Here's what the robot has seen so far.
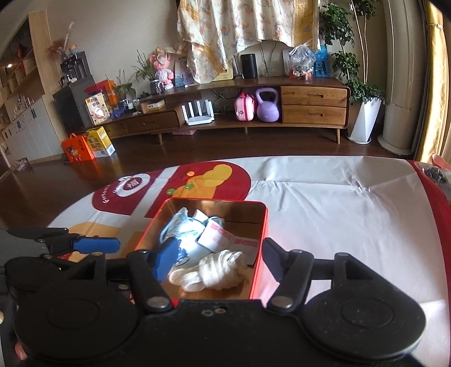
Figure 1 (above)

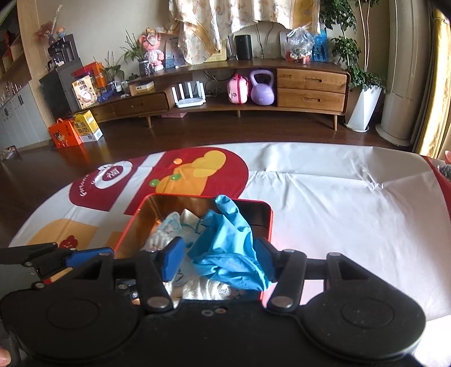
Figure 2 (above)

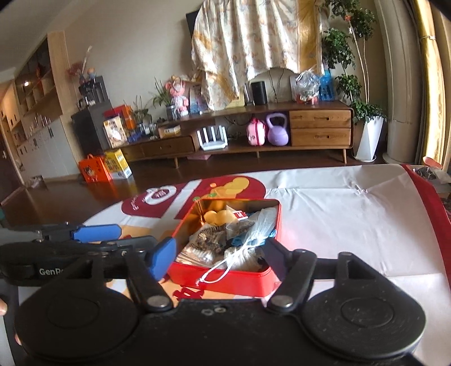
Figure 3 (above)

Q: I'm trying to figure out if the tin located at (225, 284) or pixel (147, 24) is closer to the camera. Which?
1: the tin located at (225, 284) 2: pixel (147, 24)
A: 1: the tin located at (225, 284)
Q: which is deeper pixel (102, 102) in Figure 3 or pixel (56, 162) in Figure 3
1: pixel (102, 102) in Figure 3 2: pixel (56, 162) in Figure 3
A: 2: pixel (56, 162) in Figure 3
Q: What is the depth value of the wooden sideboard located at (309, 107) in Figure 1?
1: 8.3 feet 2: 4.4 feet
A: 2: 4.4 feet
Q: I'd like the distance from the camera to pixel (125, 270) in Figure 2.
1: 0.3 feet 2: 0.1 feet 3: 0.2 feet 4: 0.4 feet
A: 1: 0.3 feet
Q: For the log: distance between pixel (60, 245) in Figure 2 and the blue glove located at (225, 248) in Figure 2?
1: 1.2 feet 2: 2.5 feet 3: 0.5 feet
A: 1: 1.2 feet
